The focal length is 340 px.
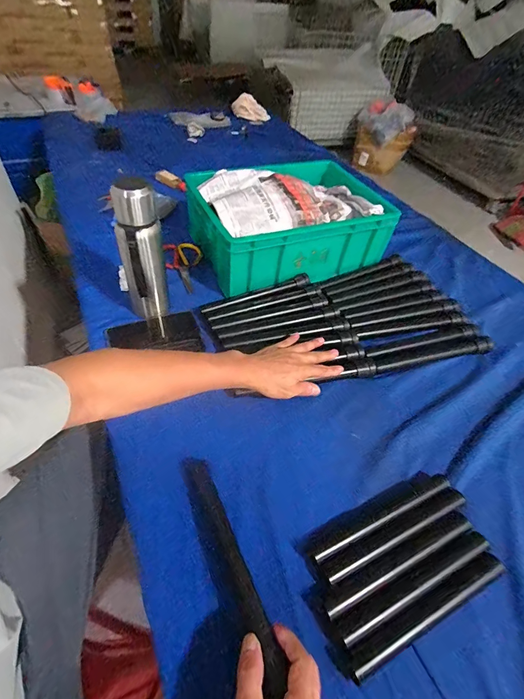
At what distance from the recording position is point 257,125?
1.456m

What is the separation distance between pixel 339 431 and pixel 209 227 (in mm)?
464

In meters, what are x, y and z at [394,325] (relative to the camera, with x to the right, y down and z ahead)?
(0.261, -0.048, 0.689)

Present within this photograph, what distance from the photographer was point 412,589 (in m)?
0.387

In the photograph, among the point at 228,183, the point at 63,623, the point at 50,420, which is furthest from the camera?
the point at 228,183

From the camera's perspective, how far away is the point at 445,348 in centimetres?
65.4

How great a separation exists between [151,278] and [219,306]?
0.143 metres

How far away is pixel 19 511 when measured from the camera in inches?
19.45

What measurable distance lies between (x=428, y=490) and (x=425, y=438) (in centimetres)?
9.6

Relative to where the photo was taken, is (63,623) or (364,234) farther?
(364,234)

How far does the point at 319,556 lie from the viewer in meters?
0.402

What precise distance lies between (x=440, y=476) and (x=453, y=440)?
76 mm

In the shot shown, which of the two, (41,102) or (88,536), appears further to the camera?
(41,102)

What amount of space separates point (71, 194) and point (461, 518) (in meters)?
1.366

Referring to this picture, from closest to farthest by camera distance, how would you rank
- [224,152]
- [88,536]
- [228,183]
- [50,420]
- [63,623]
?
[50,420] → [63,623] → [88,536] → [228,183] → [224,152]

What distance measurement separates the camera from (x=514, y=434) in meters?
0.559

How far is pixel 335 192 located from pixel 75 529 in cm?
88.2

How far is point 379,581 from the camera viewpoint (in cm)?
39.1

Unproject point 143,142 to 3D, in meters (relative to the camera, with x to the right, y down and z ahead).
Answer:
(-0.446, -0.780, 1.274)

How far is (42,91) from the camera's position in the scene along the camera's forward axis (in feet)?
4.604

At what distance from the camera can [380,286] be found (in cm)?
76.7

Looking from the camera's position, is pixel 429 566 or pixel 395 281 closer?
pixel 429 566

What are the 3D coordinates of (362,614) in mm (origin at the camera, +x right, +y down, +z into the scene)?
(107, 284, 369)
